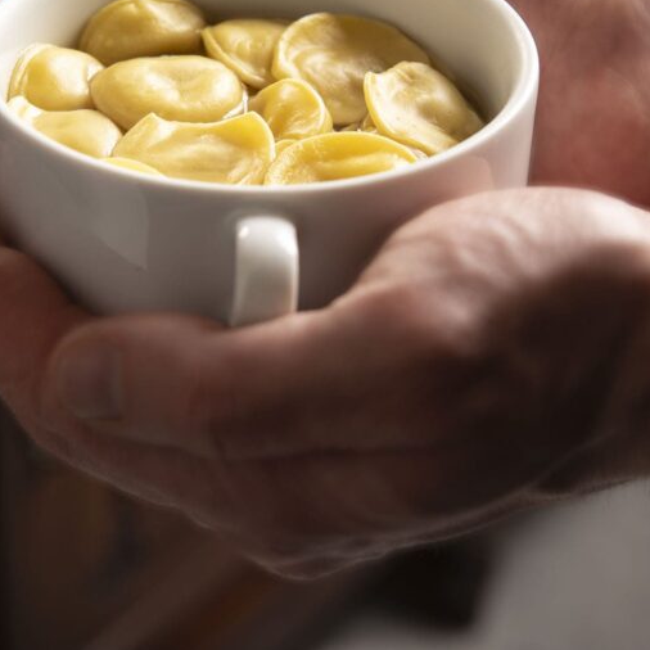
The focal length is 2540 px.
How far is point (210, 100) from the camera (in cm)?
54.1
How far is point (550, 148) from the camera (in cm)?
61.3
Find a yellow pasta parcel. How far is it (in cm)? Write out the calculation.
Location: (202, 149)
Opposite edges: (116, 145), (274, 152)
Apparent size = sqrt((274 - 116)**2 + (152 - 145)**2) = 158 px
Real size ~ 3.2 cm
Depth = focal length * real size / apparent size = 2540 * 3.2 / 158 = 51.4 cm
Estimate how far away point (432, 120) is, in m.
0.54
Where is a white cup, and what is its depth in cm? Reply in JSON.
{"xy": [220, 220], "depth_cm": 48.2}
